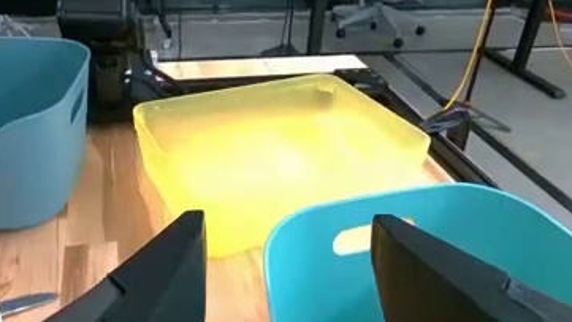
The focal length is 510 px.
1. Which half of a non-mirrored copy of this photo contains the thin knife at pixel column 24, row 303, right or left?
Left.
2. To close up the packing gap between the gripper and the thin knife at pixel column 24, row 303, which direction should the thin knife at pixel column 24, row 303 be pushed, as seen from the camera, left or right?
Right.
